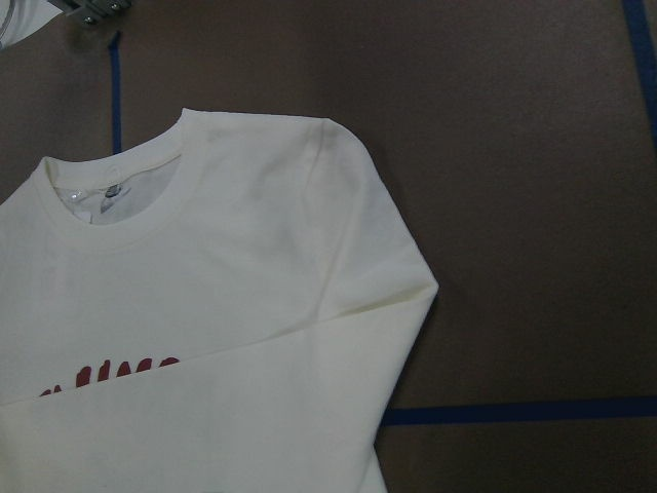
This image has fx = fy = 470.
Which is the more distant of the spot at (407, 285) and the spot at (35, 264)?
The spot at (35, 264).

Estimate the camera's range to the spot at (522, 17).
30.0 cm.

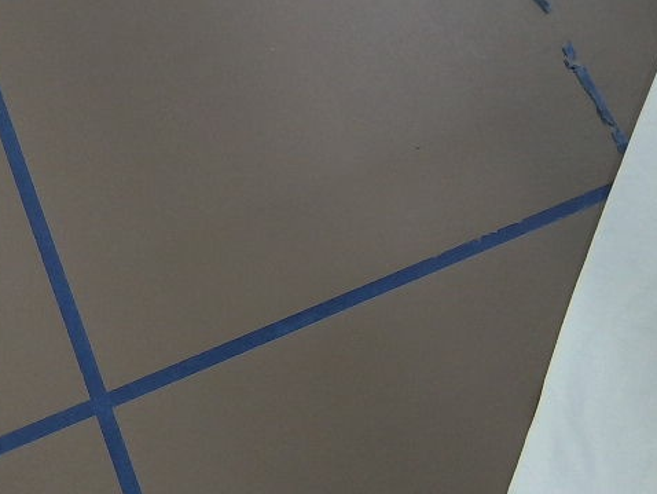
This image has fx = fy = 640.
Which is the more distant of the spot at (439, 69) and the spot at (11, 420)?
The spot at (439, 69).

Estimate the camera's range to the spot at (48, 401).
37.3 cm.

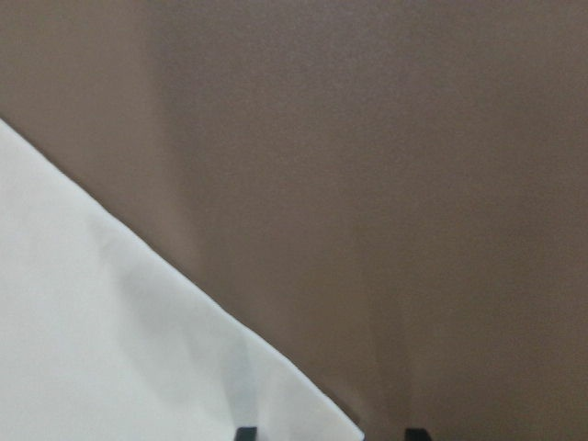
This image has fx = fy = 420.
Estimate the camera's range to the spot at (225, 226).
15.9 cm.

